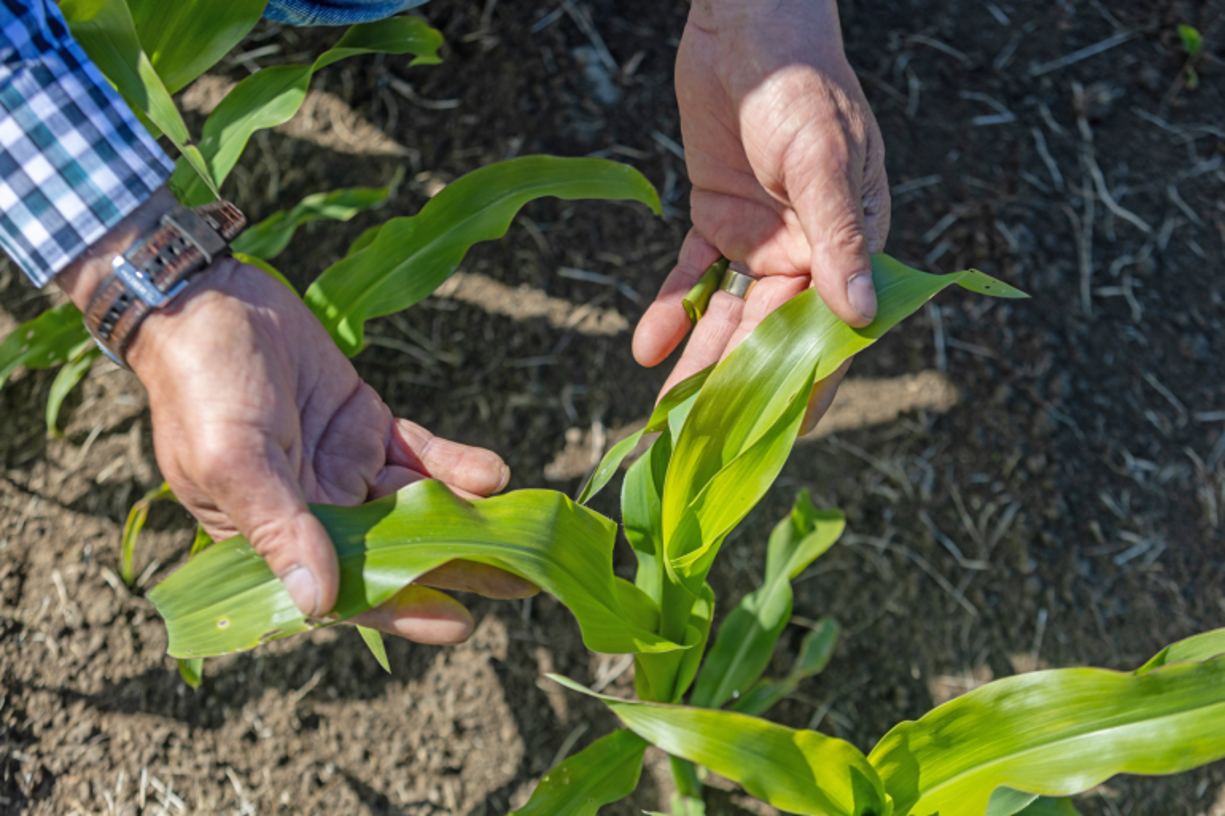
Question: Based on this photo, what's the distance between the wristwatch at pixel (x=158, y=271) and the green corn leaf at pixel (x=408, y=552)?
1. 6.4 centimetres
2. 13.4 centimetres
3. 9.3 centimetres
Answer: 2

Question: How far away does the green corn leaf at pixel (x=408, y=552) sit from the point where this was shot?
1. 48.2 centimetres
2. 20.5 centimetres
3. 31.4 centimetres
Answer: 3

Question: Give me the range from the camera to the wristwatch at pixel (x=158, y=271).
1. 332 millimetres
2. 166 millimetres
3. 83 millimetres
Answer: 1

